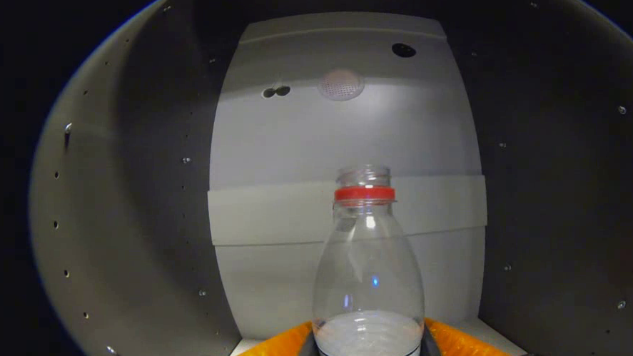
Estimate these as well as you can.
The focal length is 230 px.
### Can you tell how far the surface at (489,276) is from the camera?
The depth of the surface at (489,276) is 8.0 inches.

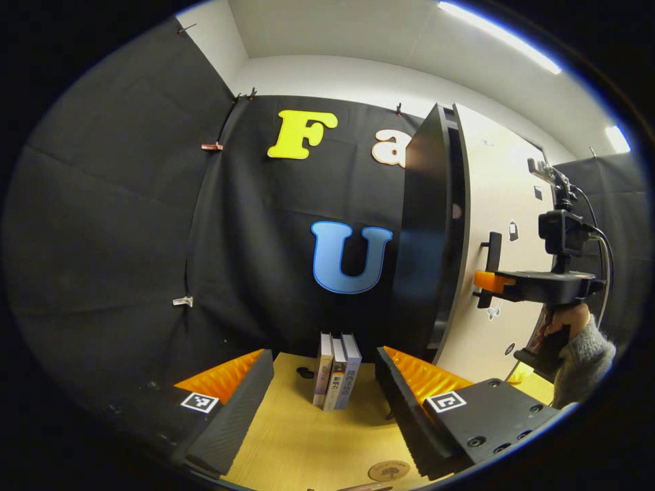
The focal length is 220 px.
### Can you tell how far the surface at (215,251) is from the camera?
The depth of the surface at (215,251) is 30.5 inches.

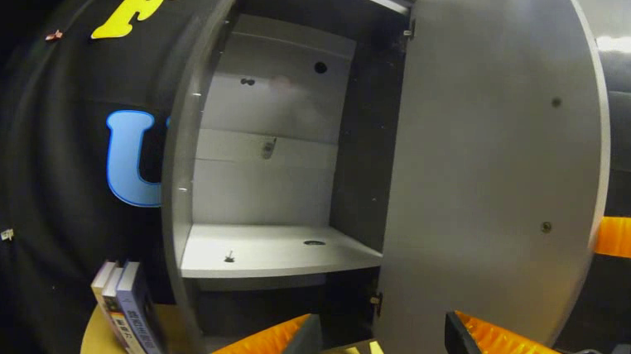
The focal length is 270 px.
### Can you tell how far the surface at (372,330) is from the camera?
The depth of the surface at (372,330) is 18.2 inches.

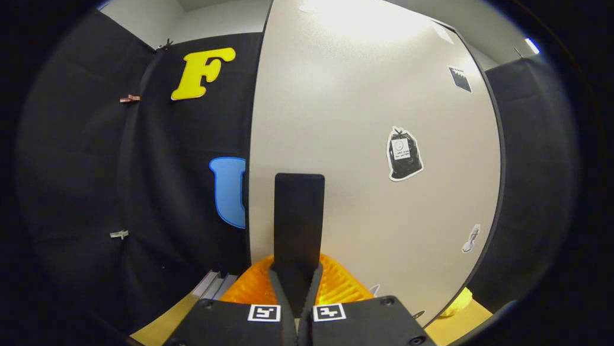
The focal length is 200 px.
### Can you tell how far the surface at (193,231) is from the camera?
The depth of the surface at (193,231) is 25.5 inches.

